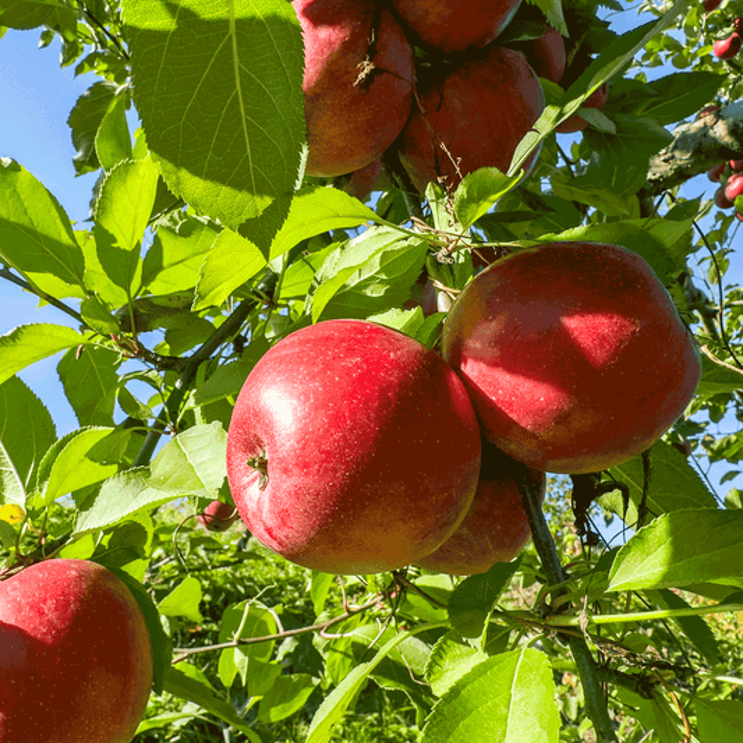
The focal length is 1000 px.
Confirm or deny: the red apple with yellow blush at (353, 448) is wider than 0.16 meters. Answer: no
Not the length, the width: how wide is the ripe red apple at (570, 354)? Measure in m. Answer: I'd estimate 0.074 meters.
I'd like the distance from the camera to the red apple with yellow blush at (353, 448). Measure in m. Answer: I'd say 0.279 meters.
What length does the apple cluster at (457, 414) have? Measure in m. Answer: around 0.139 meters
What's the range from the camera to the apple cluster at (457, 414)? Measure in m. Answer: It's 0.294 meters away.
